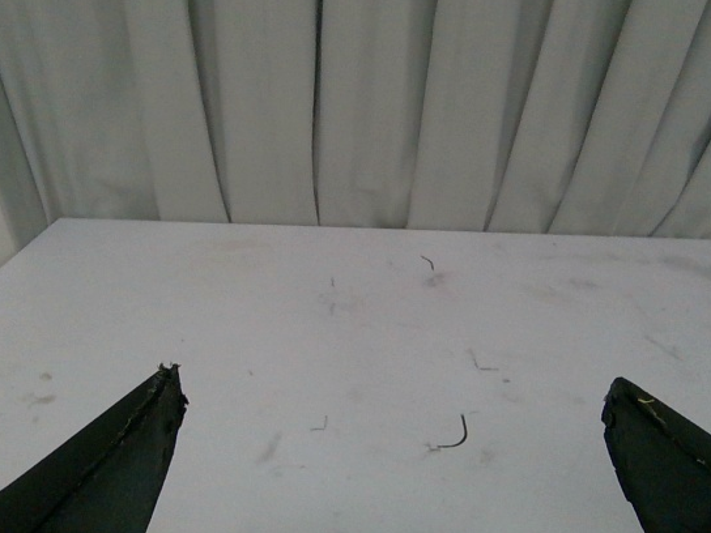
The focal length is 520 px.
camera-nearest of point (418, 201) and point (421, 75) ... Point (421, 75).
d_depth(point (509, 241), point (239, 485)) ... 33.3 cm.
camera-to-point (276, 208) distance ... 70.0 cm.
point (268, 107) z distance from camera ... 60.5 cm.
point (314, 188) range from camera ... 68.0 cm.
